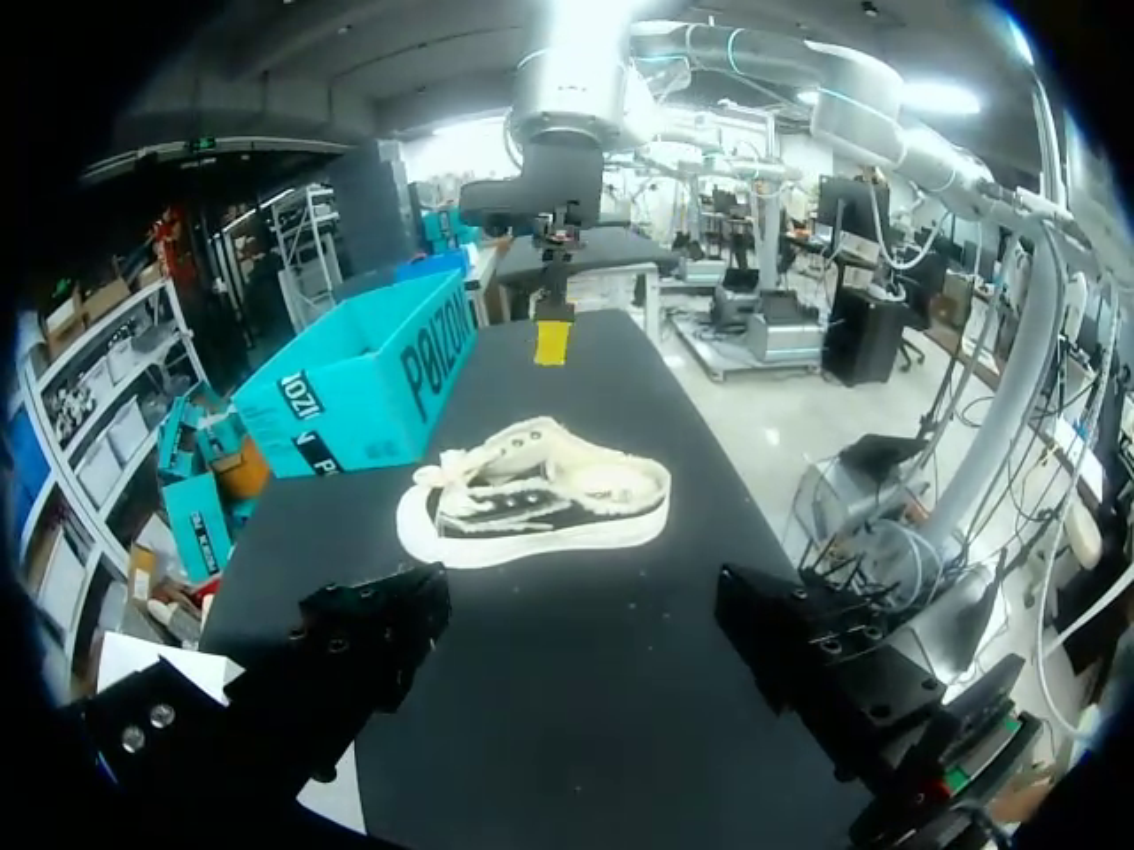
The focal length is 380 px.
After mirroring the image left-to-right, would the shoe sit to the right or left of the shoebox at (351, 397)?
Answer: Left
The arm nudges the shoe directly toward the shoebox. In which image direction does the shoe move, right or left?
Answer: Left
